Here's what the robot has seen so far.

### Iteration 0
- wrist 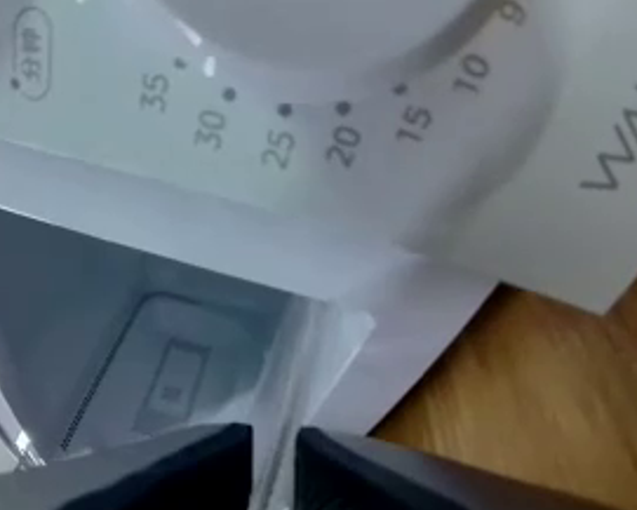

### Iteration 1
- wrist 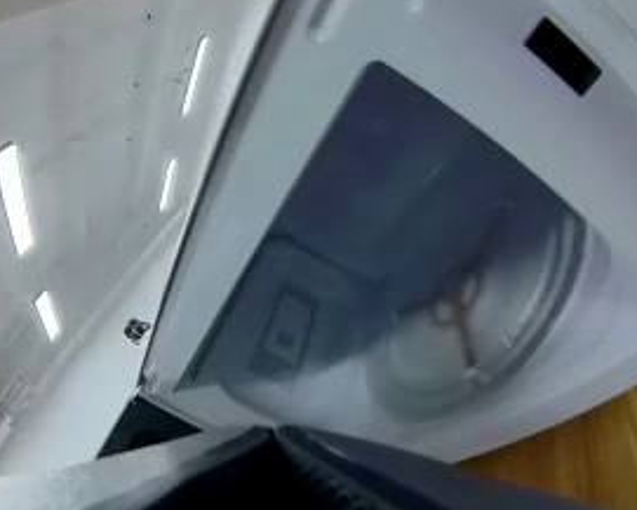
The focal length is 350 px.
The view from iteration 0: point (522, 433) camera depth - 10.2 cm.
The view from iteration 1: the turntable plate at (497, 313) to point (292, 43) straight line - 25.6 cm.
